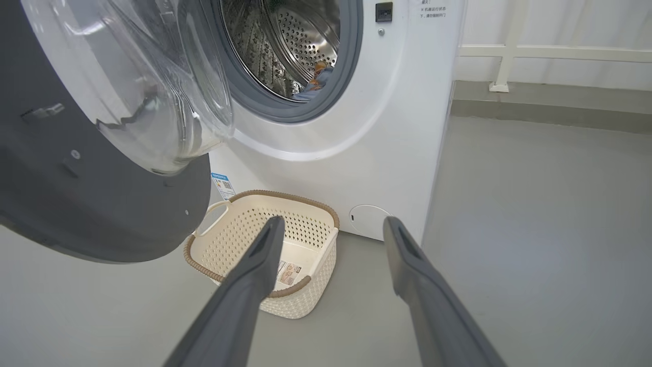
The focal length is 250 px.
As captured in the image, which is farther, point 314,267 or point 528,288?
point 528,288

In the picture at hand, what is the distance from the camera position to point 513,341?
0.384 m

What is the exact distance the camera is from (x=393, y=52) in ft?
1.063

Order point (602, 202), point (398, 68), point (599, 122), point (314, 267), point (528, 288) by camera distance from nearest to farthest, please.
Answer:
point (398, 68), point (314, 267), point (528, 288), point (602, 202), point (599, 122)

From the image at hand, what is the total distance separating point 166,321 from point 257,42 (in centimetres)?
65.4

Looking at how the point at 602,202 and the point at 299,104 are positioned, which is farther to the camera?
the point at 602,202

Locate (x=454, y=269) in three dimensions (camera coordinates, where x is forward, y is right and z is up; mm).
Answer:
(496, 257, -177)

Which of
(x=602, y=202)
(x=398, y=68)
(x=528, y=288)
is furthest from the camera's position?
(x=602, y=202)

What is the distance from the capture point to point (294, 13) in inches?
25.05

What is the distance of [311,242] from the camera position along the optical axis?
0.576m

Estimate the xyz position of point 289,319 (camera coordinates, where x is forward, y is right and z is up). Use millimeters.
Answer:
(463, -65, -257)

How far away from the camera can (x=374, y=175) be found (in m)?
0.442

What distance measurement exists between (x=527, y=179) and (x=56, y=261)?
1333 mm

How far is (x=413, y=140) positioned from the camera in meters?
0.370

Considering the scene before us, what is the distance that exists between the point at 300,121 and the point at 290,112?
24 mm

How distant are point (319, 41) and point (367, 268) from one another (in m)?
0.565

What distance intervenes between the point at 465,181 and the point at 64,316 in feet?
3.411

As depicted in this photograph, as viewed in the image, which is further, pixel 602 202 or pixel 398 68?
pixel 602 202

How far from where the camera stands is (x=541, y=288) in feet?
1.445

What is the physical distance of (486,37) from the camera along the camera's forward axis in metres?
0.870

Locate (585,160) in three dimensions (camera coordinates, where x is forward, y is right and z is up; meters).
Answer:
(0.692, 0.749, 0.060)

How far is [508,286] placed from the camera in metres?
0.454

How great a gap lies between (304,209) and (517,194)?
0.538 metres
